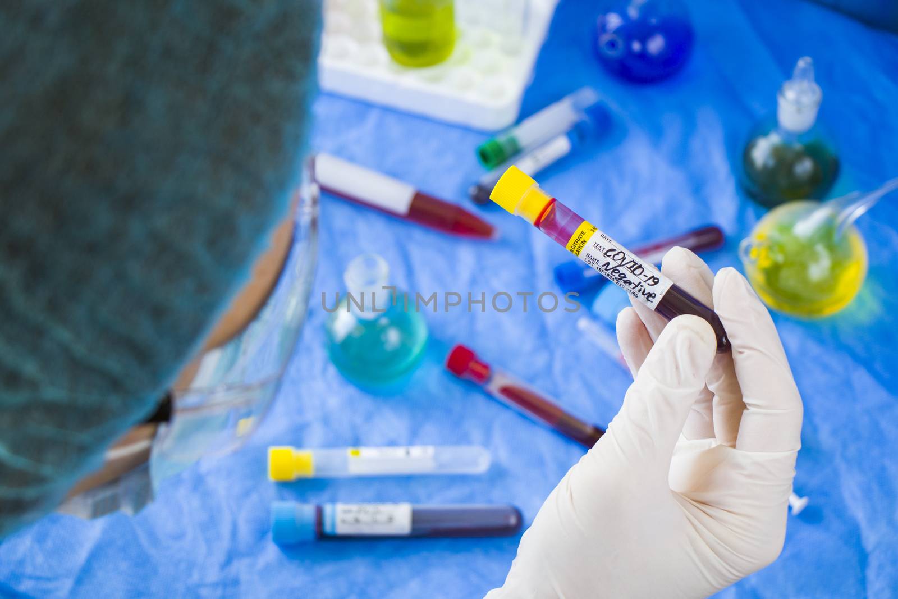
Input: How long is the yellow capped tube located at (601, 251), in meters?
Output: Around 0.100 m.
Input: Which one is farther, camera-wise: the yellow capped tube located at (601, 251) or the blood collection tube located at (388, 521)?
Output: The blood collection tube.
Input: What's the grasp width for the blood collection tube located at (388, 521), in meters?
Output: Around 0.014 m.
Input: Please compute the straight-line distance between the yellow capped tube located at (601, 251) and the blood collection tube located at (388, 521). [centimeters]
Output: Around 15.3 cm.
